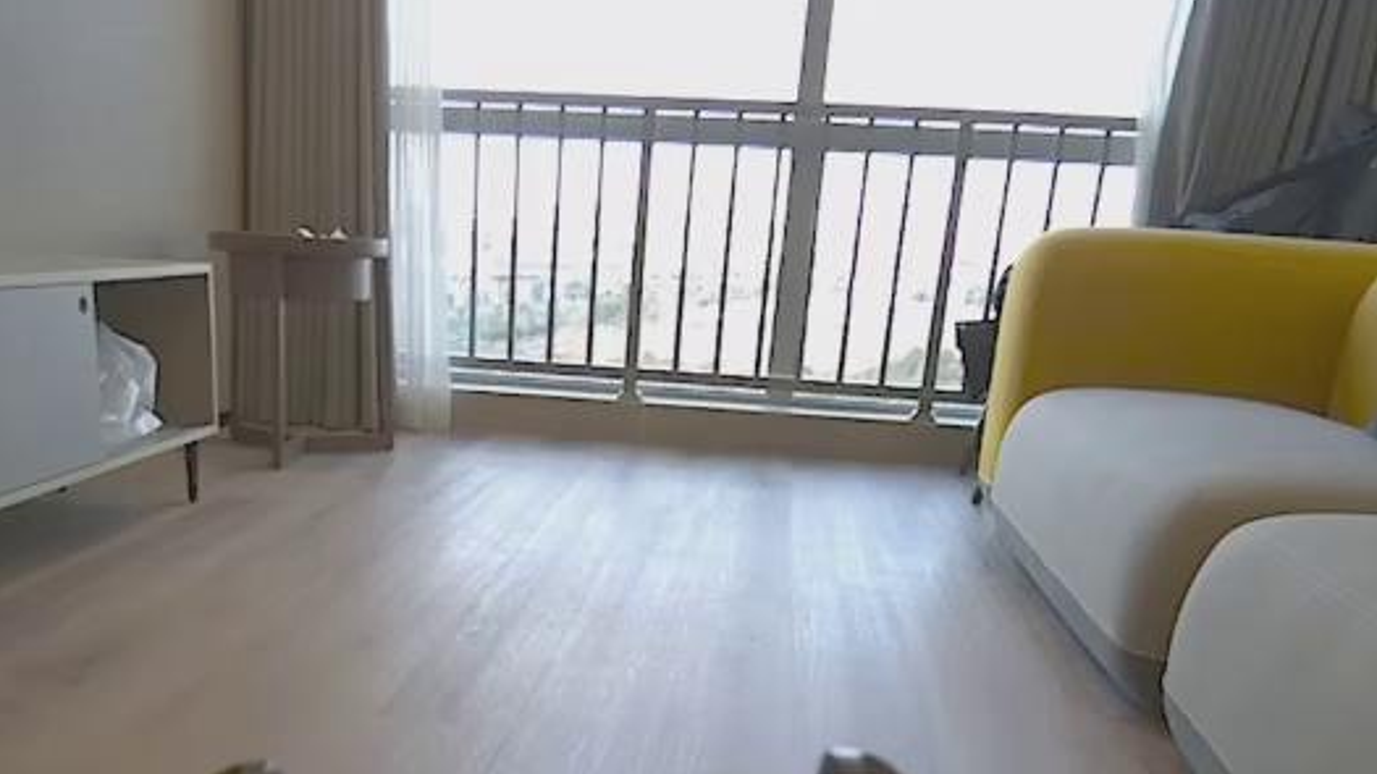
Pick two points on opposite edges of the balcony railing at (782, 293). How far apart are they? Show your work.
Real size ≈ 80.7 cm
Opposite edges: (778, 399), (790, 105)
Size in pixels = √((790 - 778)² + (399 - 105)²) = 294 px
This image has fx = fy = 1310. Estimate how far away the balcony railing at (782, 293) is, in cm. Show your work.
Depth = focal length · real size / size in pixels = 1310 · 80.7 / 294 = 359.6 cm
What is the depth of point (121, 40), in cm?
290.5
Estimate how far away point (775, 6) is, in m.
3.556
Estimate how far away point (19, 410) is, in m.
2.005
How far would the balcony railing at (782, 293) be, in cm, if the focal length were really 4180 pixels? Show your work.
Depth = focal length · real size / size in pixels = 4180 · 80.7 / 294 = 1147.4 cm
